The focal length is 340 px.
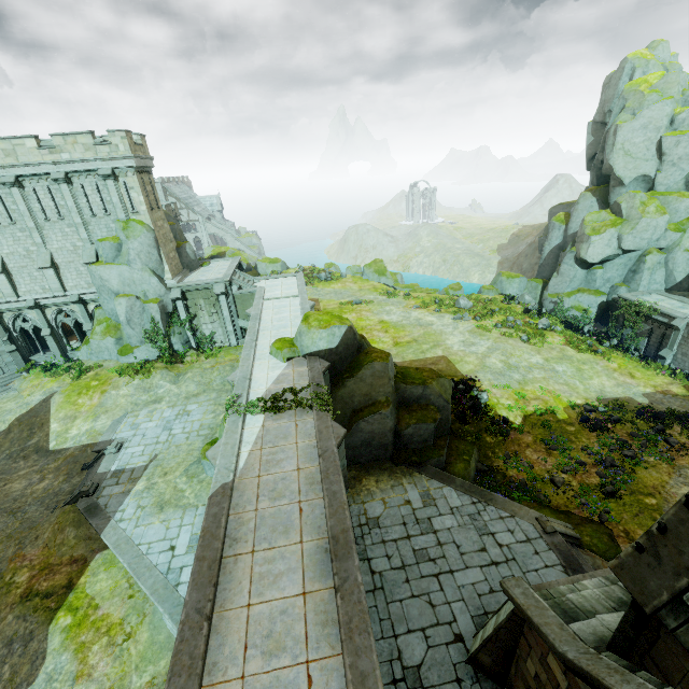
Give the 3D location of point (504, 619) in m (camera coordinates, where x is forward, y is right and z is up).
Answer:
(8.76, 4.06, -6.99)

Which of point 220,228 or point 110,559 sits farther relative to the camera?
point 220,228

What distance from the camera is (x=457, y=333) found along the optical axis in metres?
30.1

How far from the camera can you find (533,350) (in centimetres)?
2700

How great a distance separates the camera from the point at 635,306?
1069 inches

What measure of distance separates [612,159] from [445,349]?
22504 mm

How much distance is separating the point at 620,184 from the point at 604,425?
75.6 feet

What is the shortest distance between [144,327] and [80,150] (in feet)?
41.9

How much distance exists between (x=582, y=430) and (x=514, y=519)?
9322mm

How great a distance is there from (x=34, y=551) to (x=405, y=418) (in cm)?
1841

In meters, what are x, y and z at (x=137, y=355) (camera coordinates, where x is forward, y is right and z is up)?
(27.58, -16.59, -0.90)

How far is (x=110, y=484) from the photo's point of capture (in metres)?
17.9

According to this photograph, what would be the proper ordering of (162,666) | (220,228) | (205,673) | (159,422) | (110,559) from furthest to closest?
(220,228)
(159,422)
(110,559)
(162,666)
(205,673)

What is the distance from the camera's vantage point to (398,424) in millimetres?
17750

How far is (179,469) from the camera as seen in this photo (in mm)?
18516

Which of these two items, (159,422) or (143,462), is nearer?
(143,462)

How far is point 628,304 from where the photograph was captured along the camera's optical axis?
27922mm

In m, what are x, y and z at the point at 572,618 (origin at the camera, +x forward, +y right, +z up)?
(7.76, 5.13, -6.17)

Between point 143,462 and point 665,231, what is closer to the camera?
point 143,462

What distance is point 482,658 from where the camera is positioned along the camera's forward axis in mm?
9953

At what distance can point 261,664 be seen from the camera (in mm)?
7090

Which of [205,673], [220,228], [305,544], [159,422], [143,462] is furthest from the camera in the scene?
[220,228]

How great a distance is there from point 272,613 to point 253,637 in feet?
1.87
